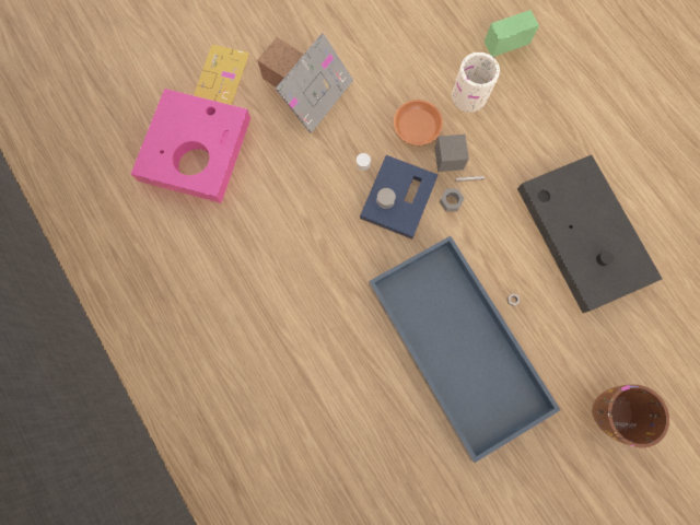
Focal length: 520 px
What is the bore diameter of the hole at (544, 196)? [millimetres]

16

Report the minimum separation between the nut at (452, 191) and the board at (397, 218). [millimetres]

14

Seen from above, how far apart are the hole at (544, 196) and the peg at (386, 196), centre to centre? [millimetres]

195

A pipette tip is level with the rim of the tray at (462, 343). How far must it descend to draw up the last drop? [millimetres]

20

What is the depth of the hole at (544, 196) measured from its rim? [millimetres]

6

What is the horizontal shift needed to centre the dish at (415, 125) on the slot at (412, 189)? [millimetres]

93

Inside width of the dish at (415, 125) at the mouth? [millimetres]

59

